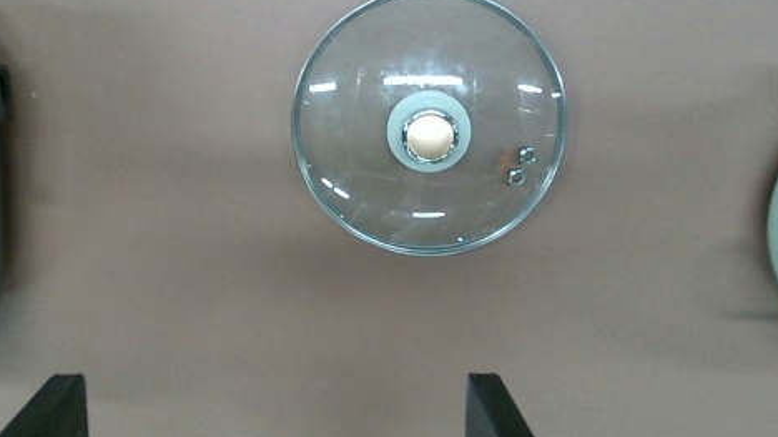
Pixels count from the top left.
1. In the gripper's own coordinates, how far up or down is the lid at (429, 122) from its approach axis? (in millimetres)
48 millimetres up
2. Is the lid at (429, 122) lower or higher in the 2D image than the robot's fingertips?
higher
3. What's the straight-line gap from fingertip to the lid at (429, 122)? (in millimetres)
400 millimetres
